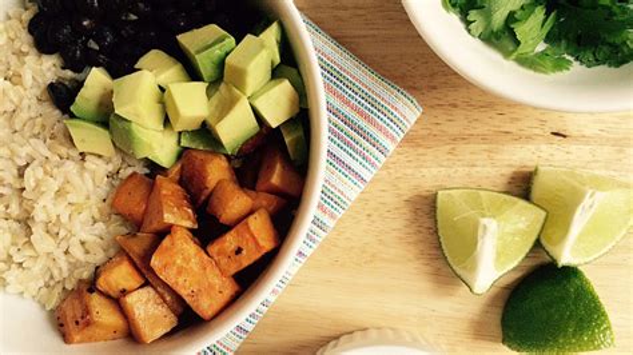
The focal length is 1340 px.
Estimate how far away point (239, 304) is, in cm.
50.7
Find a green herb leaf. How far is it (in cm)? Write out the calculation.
Location: (545, 62)
Edge pixels: (514, 59), (572, 63)
Size in the image = √((572 − 514)² + (63 − 59)²) = 58 px
Actual size ≈ 2.4 cm
Depth = focal length × actual size ÷ size in the image = 1340 × 2.4 ÷ 58 = 55.4 cm
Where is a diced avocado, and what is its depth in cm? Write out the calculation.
Location: (231, 118)
Edge pixels: (223, 83), (237, 151)
Size in the image = √((237 − 223)² + (151 − 83)²) = 69 px
Actual size ≈ 2.6 cm
Depth = focal length × actual size ÷ size in the image = 1340 × 2.6 ÷ 69 = 50.5 cm
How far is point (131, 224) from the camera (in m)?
0.528
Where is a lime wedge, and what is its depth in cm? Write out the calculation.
Location: (485, 234)
Edge pixels: (440, 235), (540, 230)
Size in the image = √((540 − 440)² + (235 − 230)²) = 100 px
Actual size ≈ 4.4 cm
Depth = focal length × actual size ÷ size in the image = 1340 × 4.4 ÷ 100 = 59.0 cm
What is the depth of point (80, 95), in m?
0.508
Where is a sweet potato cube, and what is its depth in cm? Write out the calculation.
Location: (192, 274)
Edge pixels: (163, 239), (223, 307)
Size in the image = √((223 − 163)² + (307 − 239)²) = 91 px
Actual size ≈ 3.4 cm
Depth = focal length × actual size ÷ size in the image = 1340 × 3.4 ÷ 91 = 50.1 cm
